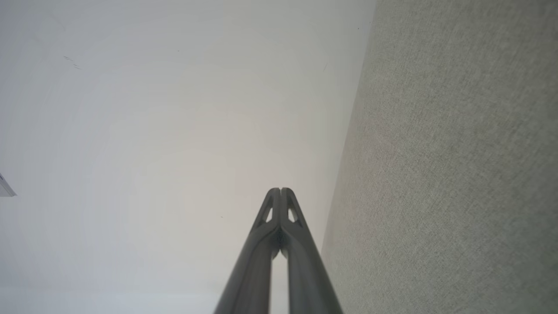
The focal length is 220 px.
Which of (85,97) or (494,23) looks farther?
(85,97)

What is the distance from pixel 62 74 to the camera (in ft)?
1.608

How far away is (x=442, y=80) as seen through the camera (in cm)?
15.9

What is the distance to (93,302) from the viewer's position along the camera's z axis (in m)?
0.855

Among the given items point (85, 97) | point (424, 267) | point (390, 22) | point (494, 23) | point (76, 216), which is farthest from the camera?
point (76, 216)

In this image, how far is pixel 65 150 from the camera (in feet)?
1.849

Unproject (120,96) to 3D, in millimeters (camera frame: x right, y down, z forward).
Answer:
(-386, -151, 524)

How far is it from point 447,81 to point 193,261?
91.9 centimetres

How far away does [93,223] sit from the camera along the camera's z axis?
0.684m

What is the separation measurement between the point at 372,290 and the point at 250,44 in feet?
1.709

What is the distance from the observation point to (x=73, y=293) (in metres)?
0.821

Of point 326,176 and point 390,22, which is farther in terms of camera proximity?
point 326,176

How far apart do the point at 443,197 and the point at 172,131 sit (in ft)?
1.939

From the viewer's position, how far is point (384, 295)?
0.778 ft

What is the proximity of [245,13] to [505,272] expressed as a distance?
0.557 m

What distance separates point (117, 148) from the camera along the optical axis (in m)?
0.588

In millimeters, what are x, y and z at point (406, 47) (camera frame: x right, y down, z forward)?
(125, -106, 205)

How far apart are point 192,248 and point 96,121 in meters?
0.514

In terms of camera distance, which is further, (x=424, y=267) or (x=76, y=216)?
(x=76, y=216)

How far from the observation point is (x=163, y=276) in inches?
33.40

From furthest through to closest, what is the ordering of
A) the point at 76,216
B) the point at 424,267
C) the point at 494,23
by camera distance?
the point at 76,216 → the point at 424,267 → the point at 494,23

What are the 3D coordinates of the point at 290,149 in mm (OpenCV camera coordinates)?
(37, -22, 604)

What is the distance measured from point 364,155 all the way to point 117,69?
567mm
